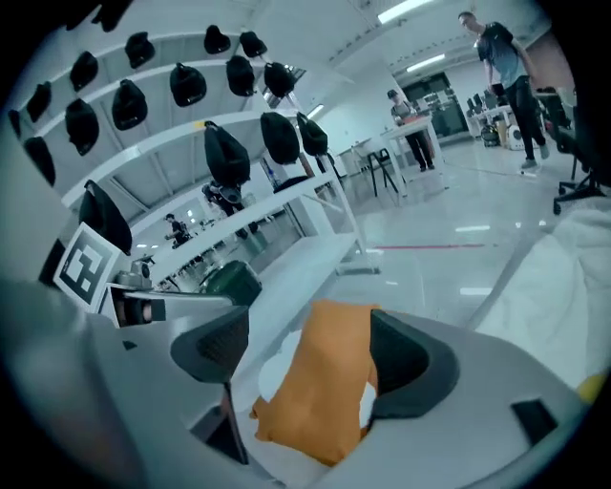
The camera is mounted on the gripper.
Estimate depth: the surface at [347, 115]. Round it. Write numbers in words.
eleven feet

I want to know how far the surface at [293, 215] is from the camera. Round it. Write numbers in words.
four feet

Please verify whether the lens is less than 3 feet from the surface at [288, 138].
yes

Say the depth of the surface at [359, 209]. Round it. Write numbers in words.
six feet

how far away is the surface at [437, 180] from the camera in this shot
Round it. Write numbers in words.
five feet

does the camera sit more than 4.9 feet from the surface at [393, 224]
no

How far would I have to move to get from the surface at [437, 180] to the surface at [393, 224] in a straight line? Round it. Write numbers in words.
four feet

